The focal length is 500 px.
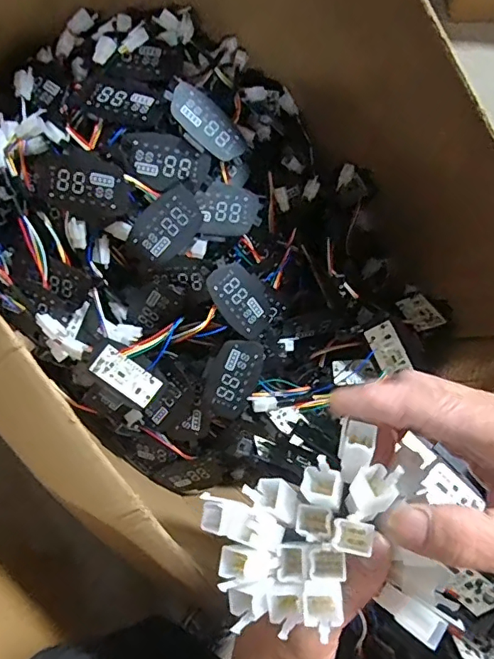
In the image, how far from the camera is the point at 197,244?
63.2 centimetres

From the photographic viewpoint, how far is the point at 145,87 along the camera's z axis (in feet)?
2.006

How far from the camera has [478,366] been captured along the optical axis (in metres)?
0.580

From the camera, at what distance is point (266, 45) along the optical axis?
2.322ft

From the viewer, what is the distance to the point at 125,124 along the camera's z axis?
595 mm

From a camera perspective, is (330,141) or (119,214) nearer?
(119,214)

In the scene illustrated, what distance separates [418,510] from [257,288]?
45.8 cm

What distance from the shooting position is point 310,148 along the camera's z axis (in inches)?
30.94

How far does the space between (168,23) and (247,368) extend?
1.519ft

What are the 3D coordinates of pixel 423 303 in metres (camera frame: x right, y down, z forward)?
(0.239, -0.035, 0.676)

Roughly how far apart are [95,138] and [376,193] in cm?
39.2

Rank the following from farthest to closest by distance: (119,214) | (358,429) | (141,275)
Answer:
1. (141,275)
2. (119,214)
3. (358,429)

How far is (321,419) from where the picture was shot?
660 millimetres

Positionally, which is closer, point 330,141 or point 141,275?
point 141,275

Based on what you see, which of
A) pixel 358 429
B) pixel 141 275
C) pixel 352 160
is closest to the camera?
pixel 358 429

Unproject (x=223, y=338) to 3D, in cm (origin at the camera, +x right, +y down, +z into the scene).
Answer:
(-3.1, 1.3, 66.8)

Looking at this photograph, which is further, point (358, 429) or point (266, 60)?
point (266, 60)

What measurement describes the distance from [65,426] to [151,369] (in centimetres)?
26.5

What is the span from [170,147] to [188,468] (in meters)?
0.428

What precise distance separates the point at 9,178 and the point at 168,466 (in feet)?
1.403

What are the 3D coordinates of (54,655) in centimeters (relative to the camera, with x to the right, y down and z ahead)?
(-12.2, 20.6, 31.4)

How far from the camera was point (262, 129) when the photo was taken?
28.18 inches

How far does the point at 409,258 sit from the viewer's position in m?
0.756
